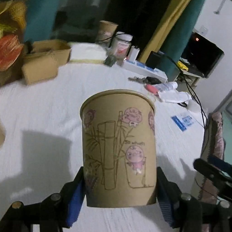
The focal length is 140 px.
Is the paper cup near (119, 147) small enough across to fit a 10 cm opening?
Yes
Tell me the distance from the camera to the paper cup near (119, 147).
8.8 cm
